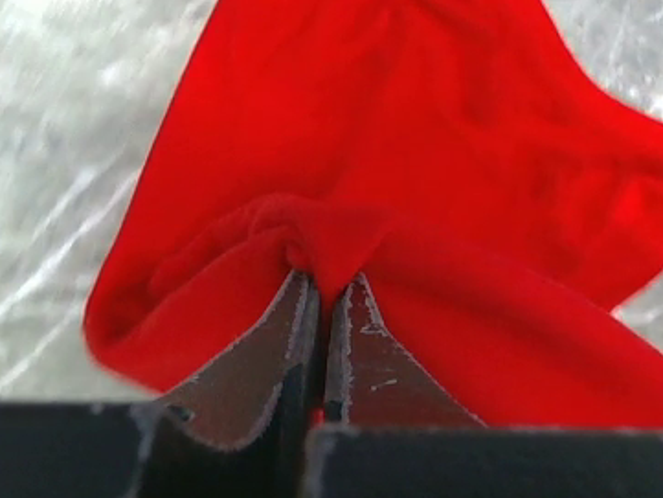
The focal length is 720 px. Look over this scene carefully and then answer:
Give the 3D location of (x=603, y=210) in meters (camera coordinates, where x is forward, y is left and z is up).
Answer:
(0.332, -0.128, 0.018)

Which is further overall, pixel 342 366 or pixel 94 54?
pixel 94 54

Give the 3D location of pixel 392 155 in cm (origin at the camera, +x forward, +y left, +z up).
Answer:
(30.1, -2.6, 4.0)

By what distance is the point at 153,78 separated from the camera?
0.879 feet

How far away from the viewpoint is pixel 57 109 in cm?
26.0

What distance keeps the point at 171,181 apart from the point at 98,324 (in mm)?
61

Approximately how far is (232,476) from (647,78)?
0.351m

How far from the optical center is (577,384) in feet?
0.615

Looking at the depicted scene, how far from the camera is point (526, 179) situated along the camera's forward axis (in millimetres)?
322

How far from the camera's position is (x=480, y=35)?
0.984ft

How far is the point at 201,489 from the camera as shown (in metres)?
0.048

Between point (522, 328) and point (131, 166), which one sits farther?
point (131, 166)

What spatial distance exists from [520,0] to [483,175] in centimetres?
7.7

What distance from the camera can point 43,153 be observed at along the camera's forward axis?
0.263m

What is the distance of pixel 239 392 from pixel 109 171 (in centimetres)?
20.5

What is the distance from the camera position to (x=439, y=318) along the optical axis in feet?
0.577

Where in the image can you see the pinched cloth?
(329,236)
